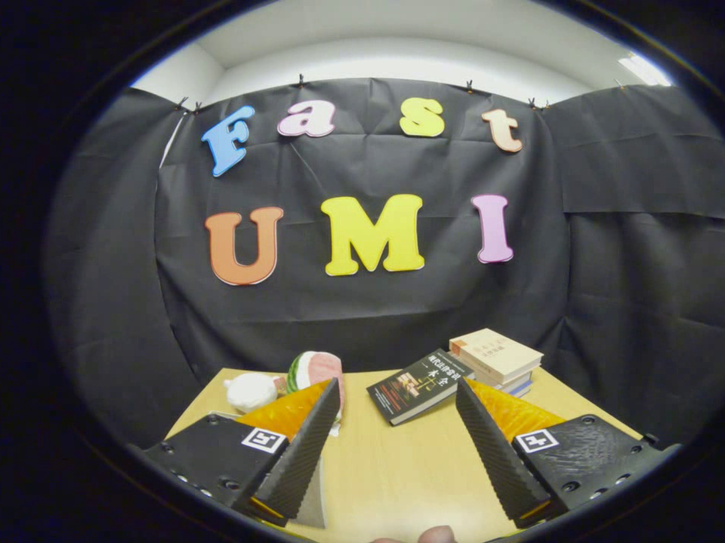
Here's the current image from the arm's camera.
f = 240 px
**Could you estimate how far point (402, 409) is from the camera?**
0.486 m

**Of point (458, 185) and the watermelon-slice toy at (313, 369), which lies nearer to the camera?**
the watermelon-slice toy at (313, 369)

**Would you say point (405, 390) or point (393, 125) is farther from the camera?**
point (393, 125)

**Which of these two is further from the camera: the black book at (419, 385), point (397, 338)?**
point (397, 338)

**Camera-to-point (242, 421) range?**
0.086 m

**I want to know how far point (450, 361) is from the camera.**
0.578 m

